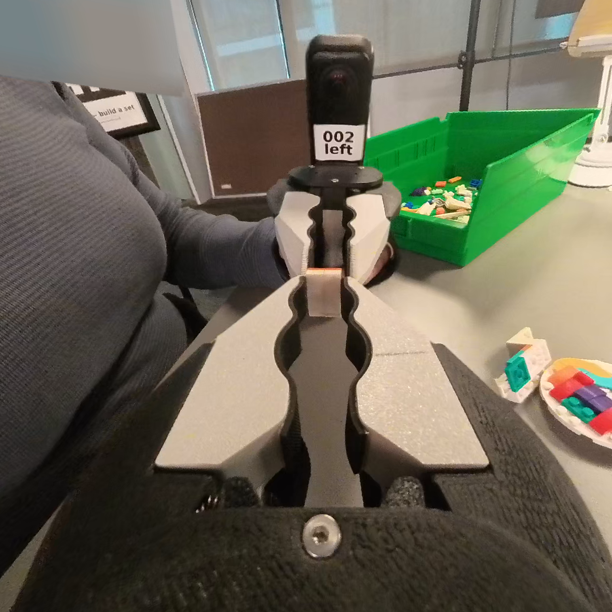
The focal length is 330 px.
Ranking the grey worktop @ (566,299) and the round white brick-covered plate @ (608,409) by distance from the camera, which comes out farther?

The grey worktop, I'd say.

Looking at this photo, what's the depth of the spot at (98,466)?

Roughly 66mm from the viewpoint.

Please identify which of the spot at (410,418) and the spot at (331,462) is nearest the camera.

The spot at (410,418).

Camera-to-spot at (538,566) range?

That's 44mm.

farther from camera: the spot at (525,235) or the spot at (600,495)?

The spot at (525,235), by depth.

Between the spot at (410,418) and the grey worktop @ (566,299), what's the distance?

282mm or so.

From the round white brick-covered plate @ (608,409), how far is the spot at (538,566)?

I'd say 182mm.

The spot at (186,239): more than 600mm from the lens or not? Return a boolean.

false

